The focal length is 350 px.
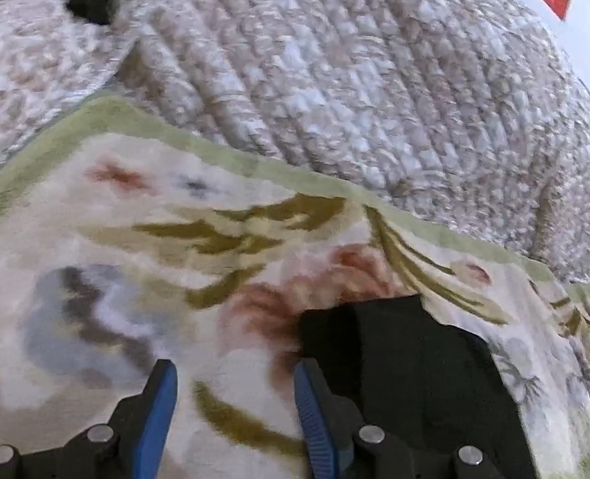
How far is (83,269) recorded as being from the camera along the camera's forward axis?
18.8 centimetres

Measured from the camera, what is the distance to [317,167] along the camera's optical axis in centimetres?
51.4

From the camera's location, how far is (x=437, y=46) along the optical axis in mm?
446

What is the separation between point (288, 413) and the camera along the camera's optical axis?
0.18 metres

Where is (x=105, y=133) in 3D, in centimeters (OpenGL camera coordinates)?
(-20.0, 12.2, -32.3)

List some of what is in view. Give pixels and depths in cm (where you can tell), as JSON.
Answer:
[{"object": "floral blanket", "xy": [138, 251], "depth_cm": 22.7}, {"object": "quilted bedspread", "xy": [350, 61], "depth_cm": 46.5}, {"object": "black pants", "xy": [412, 369]}]

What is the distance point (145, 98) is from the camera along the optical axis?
0.43 metres

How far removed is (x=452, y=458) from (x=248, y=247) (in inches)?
9.68

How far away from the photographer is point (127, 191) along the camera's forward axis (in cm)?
27.0

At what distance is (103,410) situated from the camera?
0.13 metres

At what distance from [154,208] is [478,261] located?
1.605 ft

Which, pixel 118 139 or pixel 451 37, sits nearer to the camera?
pixel 118 139

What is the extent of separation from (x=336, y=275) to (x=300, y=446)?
0.17m

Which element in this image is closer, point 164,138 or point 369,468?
point 369,468

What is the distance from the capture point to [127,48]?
0.37m

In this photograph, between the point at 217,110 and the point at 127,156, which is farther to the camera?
the point at 217,110

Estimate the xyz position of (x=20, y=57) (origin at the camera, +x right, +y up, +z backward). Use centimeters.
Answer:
(-23.4, 17.8, -20.6)

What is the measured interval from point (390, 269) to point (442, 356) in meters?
0.14
